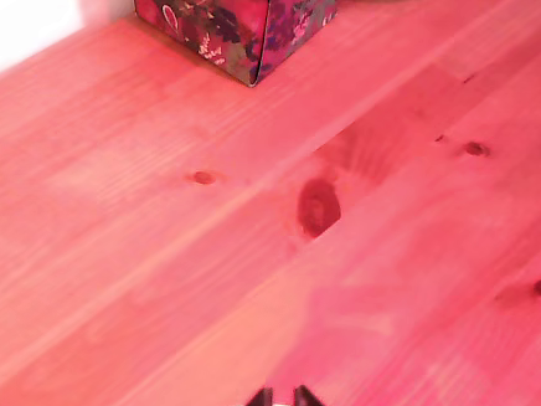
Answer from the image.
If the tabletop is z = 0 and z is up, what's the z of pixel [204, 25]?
~2.8 cm

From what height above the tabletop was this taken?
~27.1 cm

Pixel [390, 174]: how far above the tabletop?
~0.0 cm

